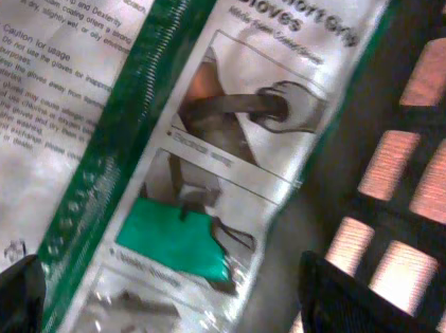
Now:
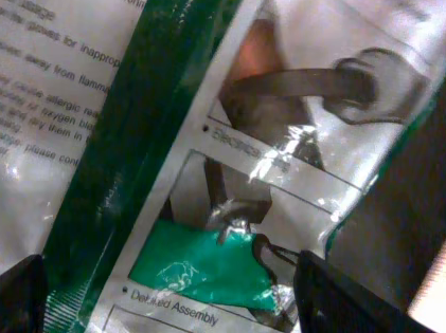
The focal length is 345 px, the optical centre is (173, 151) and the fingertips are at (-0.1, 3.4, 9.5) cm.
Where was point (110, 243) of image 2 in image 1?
[102, 215]
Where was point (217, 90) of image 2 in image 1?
[177, 107]
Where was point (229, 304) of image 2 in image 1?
[190, 272]
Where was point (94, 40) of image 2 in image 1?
[95, 74]
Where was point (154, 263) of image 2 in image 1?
[134, 231]
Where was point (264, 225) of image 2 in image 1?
[216, 209]
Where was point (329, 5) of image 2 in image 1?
[252, 54]
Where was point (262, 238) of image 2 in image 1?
[215, 219]
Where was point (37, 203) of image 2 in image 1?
[51, 185]
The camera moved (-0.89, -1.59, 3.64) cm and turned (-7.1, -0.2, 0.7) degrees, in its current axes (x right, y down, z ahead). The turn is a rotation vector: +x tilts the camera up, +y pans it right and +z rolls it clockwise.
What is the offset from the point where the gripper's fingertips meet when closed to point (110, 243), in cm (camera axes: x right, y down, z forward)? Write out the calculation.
In image 1: (102, 215)
Lens distortion: small
Corrected for the turn = (102, 215) rotated by (7.1, 0.2, -0.7) degrees = (105, 172)
Disparity in y = 172 - 243 = -71 px
Pixels from centre = 172 - 151 = 21 px
Depth = (focal length · move down - pixels from centre · move ahead) / disparity = (345 · (-1.59) - 21 · 3.64) / (-71) = (-548.55 - 76.44) / (-71) = -624.99 / (-71) = 8.8 cm
Right of the camera = (x - centre x) · depth / focal length = (110 - 173) · 8.8 / 345 = -1.6 cm
Down from the camera = (y - centre y) · depth / focal length = (243 - 151) · 8.8 / 345 = 2.3 cm
Offset = (right, down, depth) - fingertips = (-1.6, 2.3, 8.8) - (-0.1, 3.4, 9.5) = (-1.5, -1.1, -0.7) cm
Between the fingers? maybe
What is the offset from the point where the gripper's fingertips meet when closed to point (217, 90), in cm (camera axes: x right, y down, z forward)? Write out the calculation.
In image 1: (177, 107)
Lens distortion: small
Corrected for the turn = (177, 107) rotated by (7.1, 0.2, -0.7) degrees = (178, 63)
Disparity in x = 178 - 217 = -39 px
Pixels from centre = 178 - 173 = 5 px
Depth = (focal length · move right - pixels from centre · move ahead) / disparity = (345 · (-0.89) - 5 · 3.64) / (-39) = (-307.05 - 18.2) / (-39) = -325.25 / (-39) = 8.3 cm
Right of the camera = (x - centre x) · depth / focal length = (217 - 173) · 8.3 / 345 = 1.1 cm
Down from the camera = (y - centre y) · depth / focal length = (90 - 151) · 8.3 / 345 = -1.5 cm
Offset = (right, down, depth) - fingertips = (1.1, -1.5, 8.3) - (-0.1, 3.4, 9.5) = (1.2, -4.9, -1.2) cm
Between the fingers? no
